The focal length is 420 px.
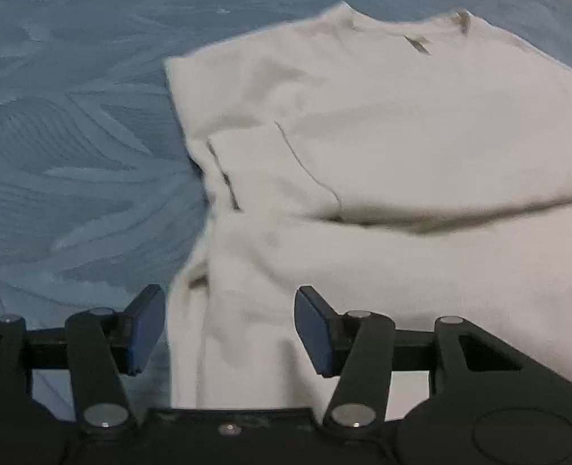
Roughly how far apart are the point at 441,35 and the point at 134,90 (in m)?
0.323

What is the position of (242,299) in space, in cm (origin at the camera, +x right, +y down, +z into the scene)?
(-2.0, 3.1, 19.2)

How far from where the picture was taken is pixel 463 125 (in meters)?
0.297

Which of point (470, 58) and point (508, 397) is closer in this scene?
point (508, 397)

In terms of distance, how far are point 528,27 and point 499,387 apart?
589 millimetres

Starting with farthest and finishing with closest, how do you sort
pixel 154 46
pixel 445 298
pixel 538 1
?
pixel 538 1, pixel 154 46, pixel 445 298

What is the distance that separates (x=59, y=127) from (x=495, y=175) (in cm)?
31.3

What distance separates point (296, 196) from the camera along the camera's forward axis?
0.761 ft

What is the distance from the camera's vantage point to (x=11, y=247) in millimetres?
198

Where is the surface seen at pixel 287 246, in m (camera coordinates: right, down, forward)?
(0.001, 0.007, 0.212)

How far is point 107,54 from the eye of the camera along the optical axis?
0.335 m

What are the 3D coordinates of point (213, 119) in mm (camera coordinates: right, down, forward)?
(-48, -75, 271)

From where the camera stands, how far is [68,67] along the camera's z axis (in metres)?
0.317

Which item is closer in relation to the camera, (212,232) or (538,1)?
(212,232)

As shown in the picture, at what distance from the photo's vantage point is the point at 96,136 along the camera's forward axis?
0.869 ft

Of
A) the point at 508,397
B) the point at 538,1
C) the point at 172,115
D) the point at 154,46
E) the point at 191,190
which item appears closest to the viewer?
the point at 508,397

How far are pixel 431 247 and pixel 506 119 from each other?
16.7 cm

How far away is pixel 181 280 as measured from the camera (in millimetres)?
196

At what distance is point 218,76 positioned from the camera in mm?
301

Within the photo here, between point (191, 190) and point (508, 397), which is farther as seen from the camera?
point (191, 190)

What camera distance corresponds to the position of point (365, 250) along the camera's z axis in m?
0.218

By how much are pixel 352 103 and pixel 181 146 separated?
13.0cm

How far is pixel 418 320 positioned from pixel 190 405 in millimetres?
112
